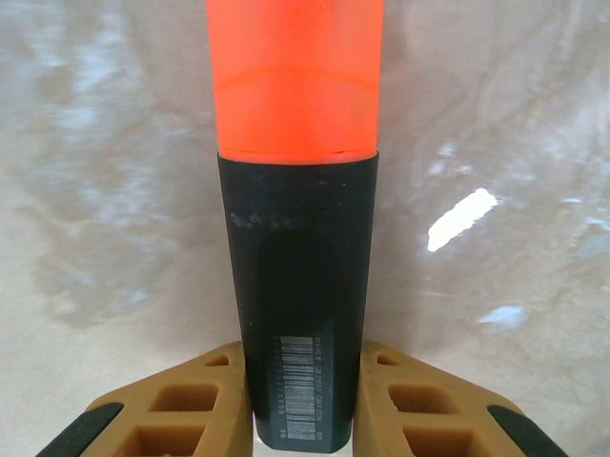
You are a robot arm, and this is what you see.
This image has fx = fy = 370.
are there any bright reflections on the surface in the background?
yes, a few glare spots
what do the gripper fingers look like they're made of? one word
plastic
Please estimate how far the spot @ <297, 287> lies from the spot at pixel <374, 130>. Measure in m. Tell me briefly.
Estimated: 0.030 m.
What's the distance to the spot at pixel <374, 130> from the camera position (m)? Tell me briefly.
Around 0.061 m.
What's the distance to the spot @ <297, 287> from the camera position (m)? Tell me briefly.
Depth: 0.066 m.
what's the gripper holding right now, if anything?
it's holding what looks like an orange and black highlighter by its black end.
